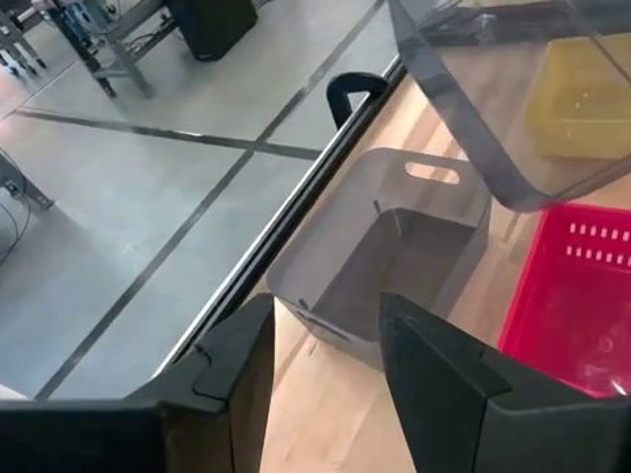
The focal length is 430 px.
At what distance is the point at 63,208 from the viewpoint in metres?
2.669

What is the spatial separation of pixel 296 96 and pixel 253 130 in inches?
13.60

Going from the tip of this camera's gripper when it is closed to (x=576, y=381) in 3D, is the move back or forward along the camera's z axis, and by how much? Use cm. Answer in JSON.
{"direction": "forward", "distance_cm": 21.0}

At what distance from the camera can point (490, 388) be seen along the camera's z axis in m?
0.062

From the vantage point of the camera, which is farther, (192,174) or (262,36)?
(262,36)

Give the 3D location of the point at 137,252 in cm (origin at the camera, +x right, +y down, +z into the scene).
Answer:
(-90.3, 8.3, 210.4)

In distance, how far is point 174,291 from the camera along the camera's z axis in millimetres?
1836

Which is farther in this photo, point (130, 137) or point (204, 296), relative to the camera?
point (130, 137)

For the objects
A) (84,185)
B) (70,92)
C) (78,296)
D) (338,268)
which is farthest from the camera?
(70,92)

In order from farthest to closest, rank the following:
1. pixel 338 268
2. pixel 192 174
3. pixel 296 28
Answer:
1. pixel 296 28
2. pixel 192 174
3. pixel 338 268

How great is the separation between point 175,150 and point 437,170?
2.460 metres

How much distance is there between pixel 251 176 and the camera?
2.185 m

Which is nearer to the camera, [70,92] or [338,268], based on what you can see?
[338,268]

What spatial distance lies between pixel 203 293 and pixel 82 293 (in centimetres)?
74.1

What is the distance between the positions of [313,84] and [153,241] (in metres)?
1.322

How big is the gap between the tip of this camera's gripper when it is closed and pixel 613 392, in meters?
0.300

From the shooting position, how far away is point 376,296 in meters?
0.428

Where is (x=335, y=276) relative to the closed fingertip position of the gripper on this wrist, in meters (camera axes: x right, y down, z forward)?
(0.017, 0.023, 0.350)

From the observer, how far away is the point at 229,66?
3186mm

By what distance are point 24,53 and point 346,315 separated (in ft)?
16.425

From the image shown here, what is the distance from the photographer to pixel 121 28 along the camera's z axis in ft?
10.611

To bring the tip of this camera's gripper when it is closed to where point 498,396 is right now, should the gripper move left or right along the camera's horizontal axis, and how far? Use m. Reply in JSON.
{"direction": "right", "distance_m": 0.021}

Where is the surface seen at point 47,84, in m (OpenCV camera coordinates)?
(-2.836, -1.611, 4.338)

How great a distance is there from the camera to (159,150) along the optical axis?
8.875ft

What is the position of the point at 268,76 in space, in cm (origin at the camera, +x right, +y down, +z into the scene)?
(-31.6, -107.0, 284.4)

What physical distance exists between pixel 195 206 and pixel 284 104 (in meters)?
0.855

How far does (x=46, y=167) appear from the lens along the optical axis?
3155mm
